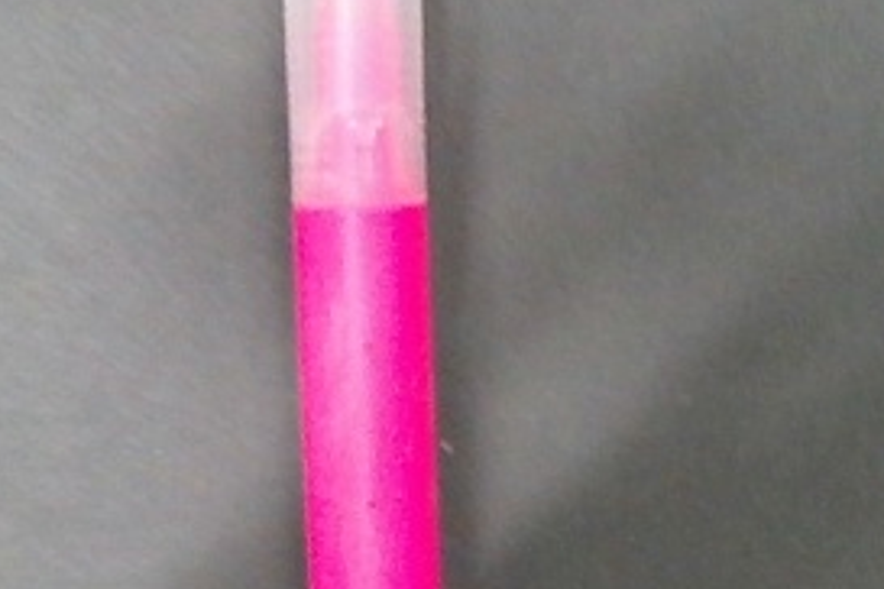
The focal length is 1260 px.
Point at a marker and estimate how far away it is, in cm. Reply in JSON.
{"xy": [374, 542], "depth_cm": 14.1}
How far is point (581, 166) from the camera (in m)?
0.16
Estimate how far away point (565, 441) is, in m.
0.16
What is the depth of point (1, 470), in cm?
15.6
